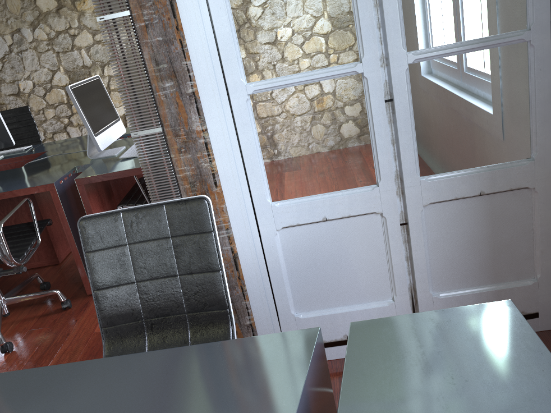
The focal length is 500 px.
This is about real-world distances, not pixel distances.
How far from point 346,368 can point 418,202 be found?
90cm

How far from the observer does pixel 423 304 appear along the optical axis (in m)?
2.00

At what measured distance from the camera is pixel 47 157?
3.46m

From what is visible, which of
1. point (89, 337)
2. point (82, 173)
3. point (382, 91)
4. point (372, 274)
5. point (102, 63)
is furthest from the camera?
point (102, 63)

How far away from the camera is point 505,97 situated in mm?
1687

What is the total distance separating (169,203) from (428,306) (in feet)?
3.67

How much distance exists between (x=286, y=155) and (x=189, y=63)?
466 millimetres

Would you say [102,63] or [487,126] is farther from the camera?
[102,63]

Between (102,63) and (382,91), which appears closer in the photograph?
(382,91)

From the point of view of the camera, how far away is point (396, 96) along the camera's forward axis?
1.68 metres

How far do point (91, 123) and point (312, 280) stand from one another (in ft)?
5.72

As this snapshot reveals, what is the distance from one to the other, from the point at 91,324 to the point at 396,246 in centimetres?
175

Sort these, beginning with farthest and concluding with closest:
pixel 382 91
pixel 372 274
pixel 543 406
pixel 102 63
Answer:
pixel 102 63 > pixel 372 274 > pixel 382 91 > pixel 543 406

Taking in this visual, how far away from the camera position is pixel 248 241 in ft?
6.27

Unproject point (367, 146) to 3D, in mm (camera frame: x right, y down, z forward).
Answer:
(330, -216, 1768)

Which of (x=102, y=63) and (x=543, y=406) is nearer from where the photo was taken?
(x=543, y=406)

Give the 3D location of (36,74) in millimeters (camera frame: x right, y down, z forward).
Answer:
(-2261, -1247, 4607)

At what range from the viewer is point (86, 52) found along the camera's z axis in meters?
4.52

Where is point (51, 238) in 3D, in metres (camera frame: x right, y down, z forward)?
(-1.57, 0.22, 3.50)

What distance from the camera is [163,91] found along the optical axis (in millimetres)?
1689

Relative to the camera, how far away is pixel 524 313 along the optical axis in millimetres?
2000

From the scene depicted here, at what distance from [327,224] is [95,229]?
83 cm

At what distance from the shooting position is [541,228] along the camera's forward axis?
186 cm
